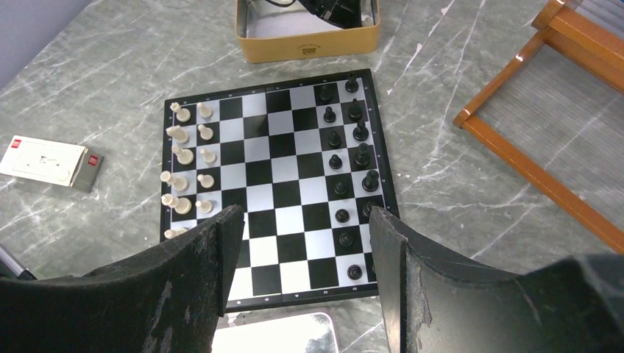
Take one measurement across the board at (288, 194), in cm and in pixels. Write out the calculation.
Actual size ≈ 28.3 cm
Opposite edges: (161, 214), (391, 178)
Size in the image = √((391 − 161)² + (214 − 178)²) = 233 px
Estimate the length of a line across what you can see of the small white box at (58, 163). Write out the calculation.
Actual size ≈ 11.5 cm
Opposite edges: (6, 151), (97, 172)
Size in the image = √((97 − 6)² + (172 − 151)²) = 93 px
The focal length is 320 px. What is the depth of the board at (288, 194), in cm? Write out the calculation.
Distance from the camera = focal length × actual size / size in the image = 320 × 28.3 / 233 = 38.9 cm
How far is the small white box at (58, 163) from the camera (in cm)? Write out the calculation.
Distance from the camera = focal length × actual size / size in the image = 320 × 11.5 / 93 = 39.6 cm
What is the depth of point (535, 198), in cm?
37.1
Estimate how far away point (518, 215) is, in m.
0.37
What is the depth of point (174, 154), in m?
0.41
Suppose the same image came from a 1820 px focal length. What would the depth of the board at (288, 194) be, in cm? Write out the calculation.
Distance from the camera = focal length × actual size / size in the image = 1820 × 28.3 / 233 = 221.1 cm
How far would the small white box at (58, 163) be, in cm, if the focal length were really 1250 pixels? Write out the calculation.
Distance from the camera = focal length × actual size / size in the image = 1250 × 11.5 / 93 = 154.6 cm
